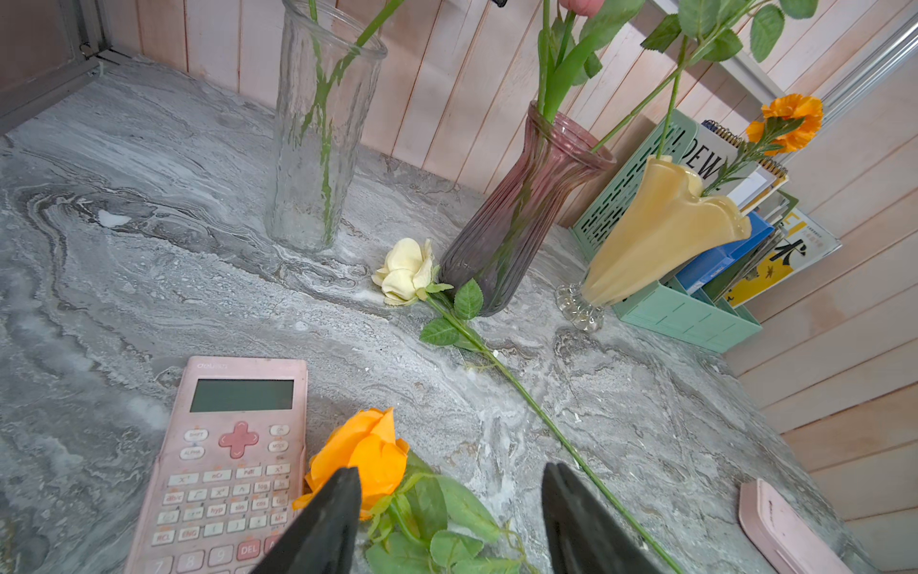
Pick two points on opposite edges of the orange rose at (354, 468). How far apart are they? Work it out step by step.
Physical size ≈ 4.5 cm
Opposite edges: (325, 445), (387, 494)
Size in the image = √((387 − 325)² + (494 − 445)²) = 79 px
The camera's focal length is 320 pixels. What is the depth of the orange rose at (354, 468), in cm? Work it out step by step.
Distance from the camera = focal length × physical size ÷ size in the image = 320 × 4.5 ÷ 79 = 18.2 cm
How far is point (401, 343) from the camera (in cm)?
32.8
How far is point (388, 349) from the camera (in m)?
0.317
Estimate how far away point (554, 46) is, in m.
0.272
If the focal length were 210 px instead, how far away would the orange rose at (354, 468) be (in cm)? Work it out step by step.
Distance from the camera = focal length × physical size ÷ size in the image = 210 × 4.5 ÷ 79 = 12.0 cm
